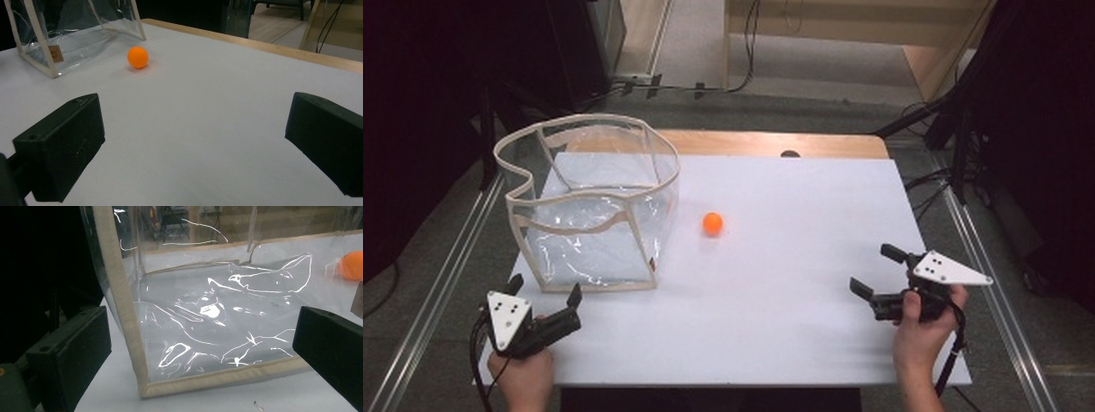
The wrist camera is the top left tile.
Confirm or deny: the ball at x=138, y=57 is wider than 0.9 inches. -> Yes.
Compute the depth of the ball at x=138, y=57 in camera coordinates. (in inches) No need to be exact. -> 14
